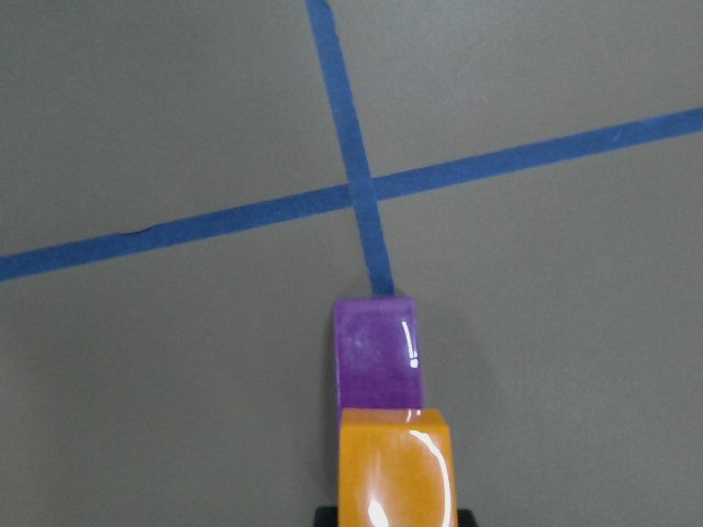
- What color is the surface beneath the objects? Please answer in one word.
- Gray
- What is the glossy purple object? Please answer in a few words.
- A purple block
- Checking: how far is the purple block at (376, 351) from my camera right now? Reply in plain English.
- Depth: 18.9cm.
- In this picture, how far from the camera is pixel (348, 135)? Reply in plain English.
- Roughly 21.4cm.
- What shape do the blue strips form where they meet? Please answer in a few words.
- A cross
